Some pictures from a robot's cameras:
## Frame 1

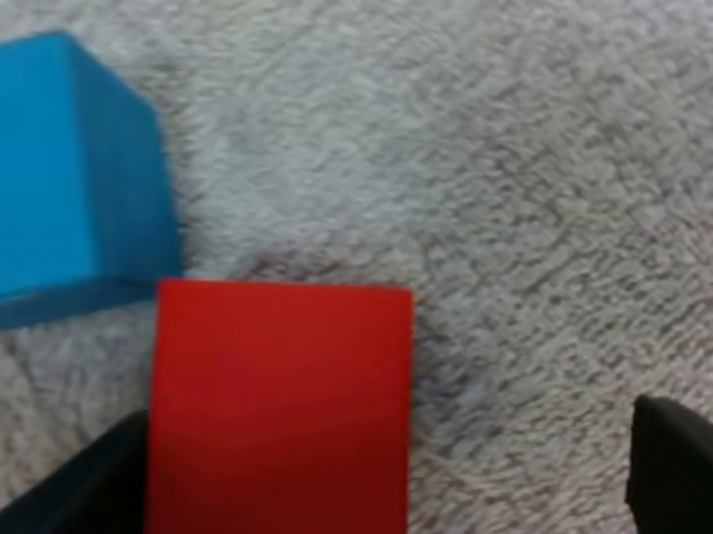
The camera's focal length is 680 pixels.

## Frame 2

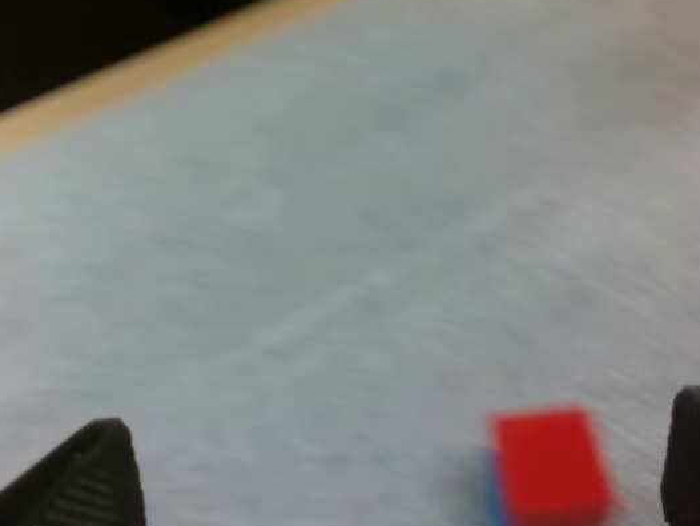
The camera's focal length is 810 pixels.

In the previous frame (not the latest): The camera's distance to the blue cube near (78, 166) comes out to 0.100 meters.
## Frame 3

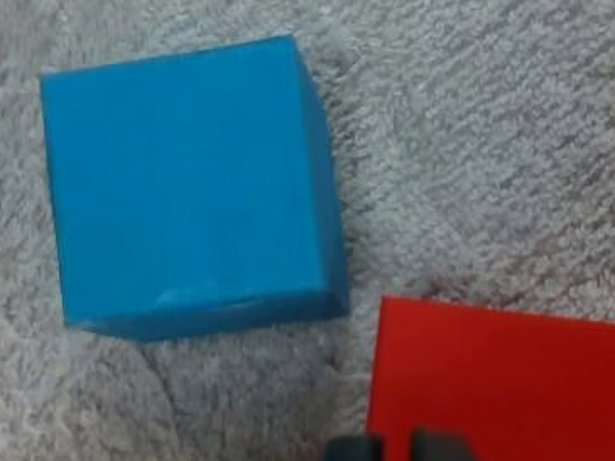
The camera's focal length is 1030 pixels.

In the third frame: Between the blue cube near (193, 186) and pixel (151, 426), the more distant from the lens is pixel (151, 426).
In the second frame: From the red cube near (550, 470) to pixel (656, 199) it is 0.212 meters.
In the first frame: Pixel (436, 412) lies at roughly 0.138 meters from the camera.
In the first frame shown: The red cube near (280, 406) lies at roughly 0.099 meters from the camera.
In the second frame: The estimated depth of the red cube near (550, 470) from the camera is 0.314 meters.
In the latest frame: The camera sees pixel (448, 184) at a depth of 0.186 meters.
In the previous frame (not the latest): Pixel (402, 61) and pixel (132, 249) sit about 0.225 meters from each other.
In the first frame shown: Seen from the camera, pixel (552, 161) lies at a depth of 0.140 meters.
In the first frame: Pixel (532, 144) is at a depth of 0.140 meters.
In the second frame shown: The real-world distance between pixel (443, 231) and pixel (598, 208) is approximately 0.088 meters.
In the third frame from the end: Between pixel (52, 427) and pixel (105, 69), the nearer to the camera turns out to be pixel (105, 69).
